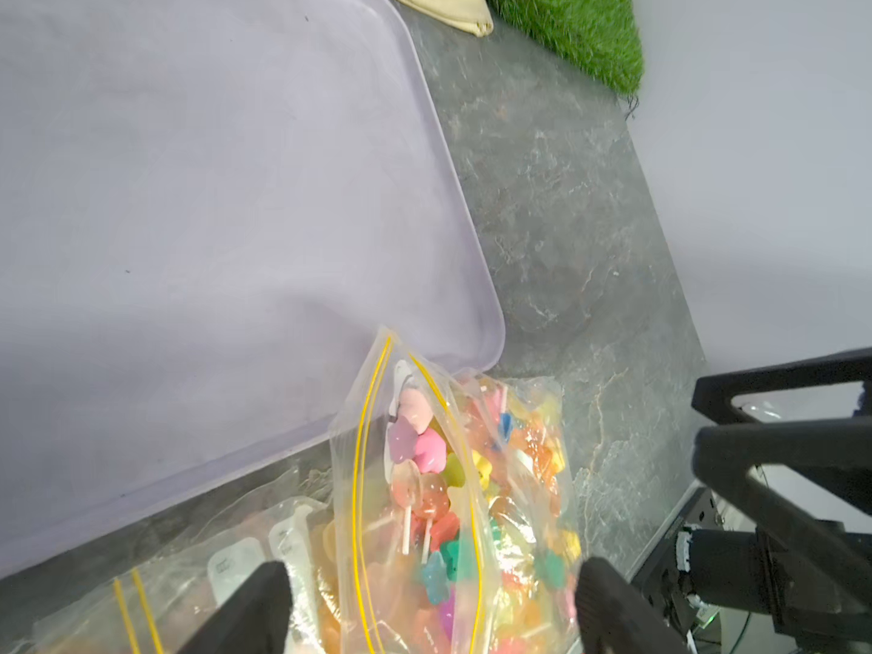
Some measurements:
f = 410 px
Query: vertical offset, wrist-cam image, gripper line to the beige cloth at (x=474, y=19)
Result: 17.3cm up.
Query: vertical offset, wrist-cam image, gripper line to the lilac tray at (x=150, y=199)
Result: 6.3cm up.
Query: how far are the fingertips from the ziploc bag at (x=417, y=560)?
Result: About 10.2cm.
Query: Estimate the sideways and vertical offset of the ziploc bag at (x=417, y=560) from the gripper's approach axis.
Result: 0.3cm left, 7.8cm down.
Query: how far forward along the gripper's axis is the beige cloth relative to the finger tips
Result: About 39.7cm.
